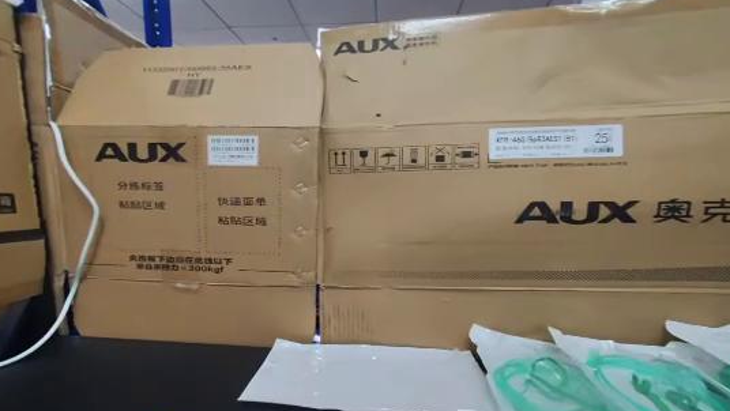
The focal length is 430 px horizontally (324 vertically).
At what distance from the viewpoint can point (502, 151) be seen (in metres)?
0.52

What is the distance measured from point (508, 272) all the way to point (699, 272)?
21.3cm

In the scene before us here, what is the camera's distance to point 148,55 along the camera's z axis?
0.62 m

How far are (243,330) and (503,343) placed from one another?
0.33 meters

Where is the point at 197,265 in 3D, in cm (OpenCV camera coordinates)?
(-22.7, 10.7, 55.5)

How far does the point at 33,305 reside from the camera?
0.56 meters

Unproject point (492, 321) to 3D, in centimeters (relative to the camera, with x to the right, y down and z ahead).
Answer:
(16.1, 19.6, 53.8)

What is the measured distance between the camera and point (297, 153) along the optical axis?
1.758ft

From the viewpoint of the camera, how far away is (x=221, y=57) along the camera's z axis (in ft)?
1.98

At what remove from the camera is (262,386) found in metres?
0.41

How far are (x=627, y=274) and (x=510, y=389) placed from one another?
0.771 ft

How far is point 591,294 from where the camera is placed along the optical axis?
52.8cm

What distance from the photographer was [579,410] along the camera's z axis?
1.306 ft

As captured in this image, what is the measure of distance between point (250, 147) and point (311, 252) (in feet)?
0.62

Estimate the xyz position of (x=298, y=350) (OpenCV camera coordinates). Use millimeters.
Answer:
(-84, 244, 516)

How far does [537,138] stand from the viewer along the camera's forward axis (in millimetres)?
522

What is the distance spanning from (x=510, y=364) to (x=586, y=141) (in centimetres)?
34.4

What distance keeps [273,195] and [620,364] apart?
0.48 metres
